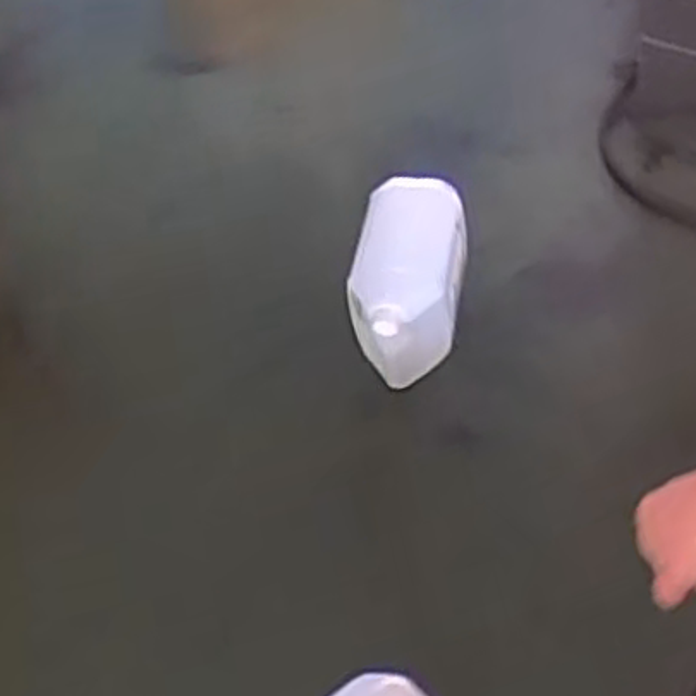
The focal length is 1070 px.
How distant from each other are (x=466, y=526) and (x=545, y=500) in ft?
0.478

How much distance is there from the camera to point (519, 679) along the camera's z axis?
72.37 inches

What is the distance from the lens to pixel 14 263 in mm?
2201

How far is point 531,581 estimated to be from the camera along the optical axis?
181.8cm

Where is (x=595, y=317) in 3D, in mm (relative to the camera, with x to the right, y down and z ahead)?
(436, -54, 1868)

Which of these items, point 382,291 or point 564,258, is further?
point 564,258

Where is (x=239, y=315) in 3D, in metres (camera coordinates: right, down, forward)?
(-0.233, -0.071, 2.327)

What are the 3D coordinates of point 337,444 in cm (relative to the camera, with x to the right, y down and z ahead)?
(-1.6, 15.7, 177.2)

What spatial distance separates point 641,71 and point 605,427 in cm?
76.1

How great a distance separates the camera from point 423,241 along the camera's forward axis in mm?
1785

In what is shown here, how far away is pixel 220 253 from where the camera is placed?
90.25 inches

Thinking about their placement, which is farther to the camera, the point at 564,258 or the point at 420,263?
the point at 564,258

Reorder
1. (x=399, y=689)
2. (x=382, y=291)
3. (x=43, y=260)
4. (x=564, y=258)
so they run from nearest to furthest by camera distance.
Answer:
(x=399, y=689) → (x=382, y=291) → (x=564, y=258) → (x=43, y=260)

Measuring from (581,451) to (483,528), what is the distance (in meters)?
0.209

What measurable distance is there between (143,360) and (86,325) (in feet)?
0.481

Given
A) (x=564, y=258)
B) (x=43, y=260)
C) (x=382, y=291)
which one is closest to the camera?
(x=382, y=291)

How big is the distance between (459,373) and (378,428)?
0.176 m

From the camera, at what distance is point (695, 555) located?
72.4 centimetres

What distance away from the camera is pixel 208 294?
2.302 metres

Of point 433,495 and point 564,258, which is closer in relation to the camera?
point 433,495

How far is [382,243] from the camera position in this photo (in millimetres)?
1780

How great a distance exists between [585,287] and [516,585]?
534 millimetres

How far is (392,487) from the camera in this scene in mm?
1773
